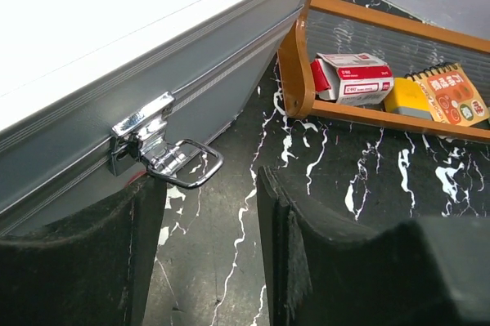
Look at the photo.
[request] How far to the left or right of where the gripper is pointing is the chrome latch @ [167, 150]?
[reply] Left: 17 millimeters.
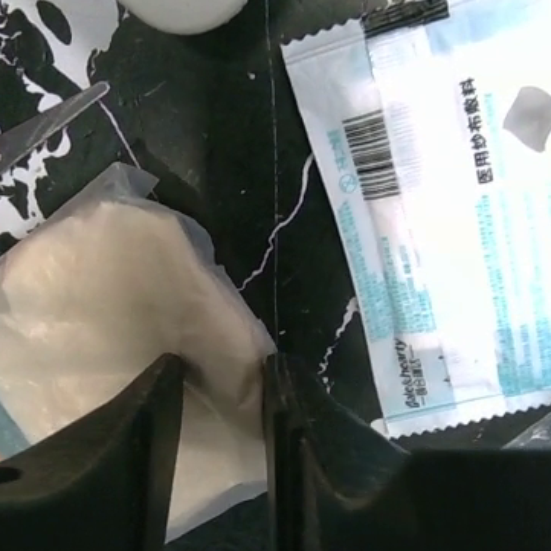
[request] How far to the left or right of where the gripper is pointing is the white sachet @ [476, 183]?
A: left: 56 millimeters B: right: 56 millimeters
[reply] B
